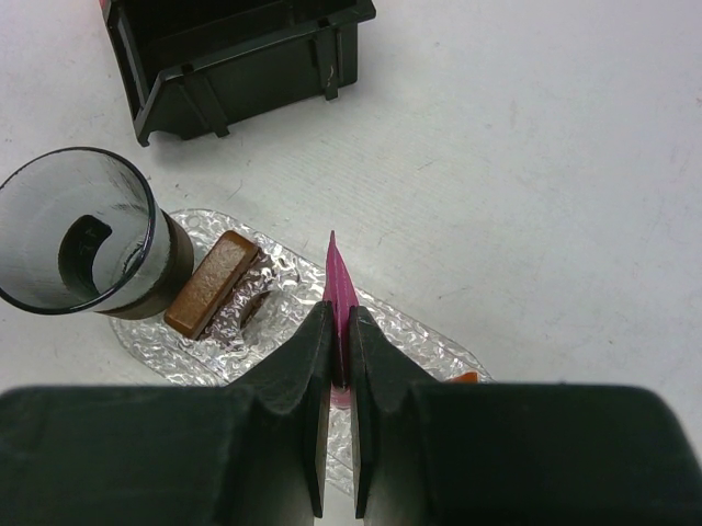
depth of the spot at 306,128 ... 33.8 cm
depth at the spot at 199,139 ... 33.7 cm
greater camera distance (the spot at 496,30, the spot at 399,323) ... the spot at 496,30
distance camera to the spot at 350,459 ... 27.3 cm
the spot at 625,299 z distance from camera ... 29.9 cm
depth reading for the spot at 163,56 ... 35.5 cm
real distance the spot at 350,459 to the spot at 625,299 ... 21.8 cm
